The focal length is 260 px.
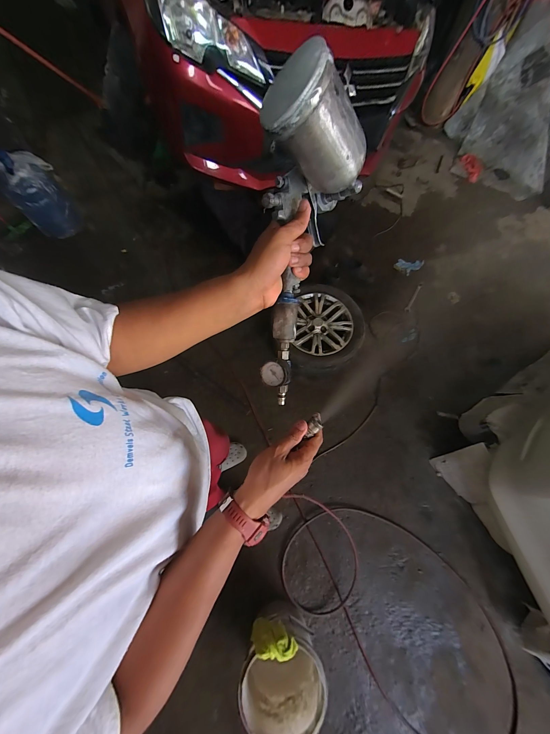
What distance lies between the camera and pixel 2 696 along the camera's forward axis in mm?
146

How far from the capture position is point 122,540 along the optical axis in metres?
0.24

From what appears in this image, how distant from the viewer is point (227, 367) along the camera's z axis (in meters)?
1.53

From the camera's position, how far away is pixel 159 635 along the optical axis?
275mm

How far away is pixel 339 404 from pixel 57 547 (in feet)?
4.67

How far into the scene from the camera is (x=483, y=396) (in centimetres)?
152.9

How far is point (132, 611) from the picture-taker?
26.6 cm

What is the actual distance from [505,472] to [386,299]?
3.764ft

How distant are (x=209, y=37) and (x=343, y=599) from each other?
255.8 cm

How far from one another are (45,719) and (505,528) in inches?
65.67

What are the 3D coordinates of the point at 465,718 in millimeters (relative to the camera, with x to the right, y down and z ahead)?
(805, 1487, 1073)

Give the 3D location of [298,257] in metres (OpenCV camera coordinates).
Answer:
(0.032, -0.148, 0.351)

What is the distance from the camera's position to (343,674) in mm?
1120

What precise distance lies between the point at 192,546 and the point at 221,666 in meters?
1.31

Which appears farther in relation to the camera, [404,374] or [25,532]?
[404,374]

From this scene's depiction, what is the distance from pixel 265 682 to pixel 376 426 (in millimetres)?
1197

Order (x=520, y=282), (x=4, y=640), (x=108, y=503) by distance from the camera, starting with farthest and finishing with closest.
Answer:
(x=520, y=282) → (x=108, y=503) → (x=4, y=640)

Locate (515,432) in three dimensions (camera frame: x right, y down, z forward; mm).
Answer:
(1029, 283, 1099)

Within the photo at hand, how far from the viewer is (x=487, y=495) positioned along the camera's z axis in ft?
3.92

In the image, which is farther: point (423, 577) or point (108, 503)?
point (423, 577)

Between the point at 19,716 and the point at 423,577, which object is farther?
the point at 423,577

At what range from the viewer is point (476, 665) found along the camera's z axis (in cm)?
113.6

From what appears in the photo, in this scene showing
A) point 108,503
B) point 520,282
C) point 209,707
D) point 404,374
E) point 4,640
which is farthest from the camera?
point 520,282
